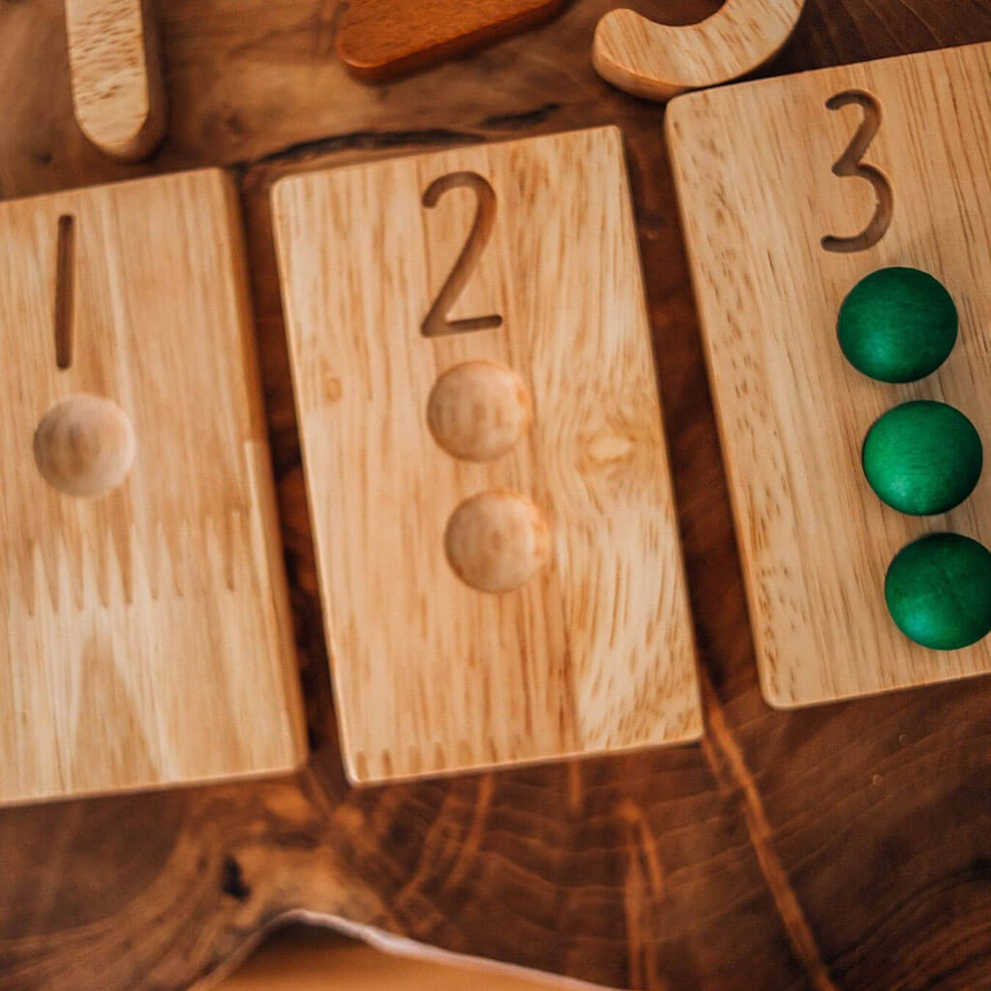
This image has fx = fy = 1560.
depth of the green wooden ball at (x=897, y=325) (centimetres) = 28.4
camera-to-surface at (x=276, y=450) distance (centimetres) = 31.2
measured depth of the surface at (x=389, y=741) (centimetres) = 29.0
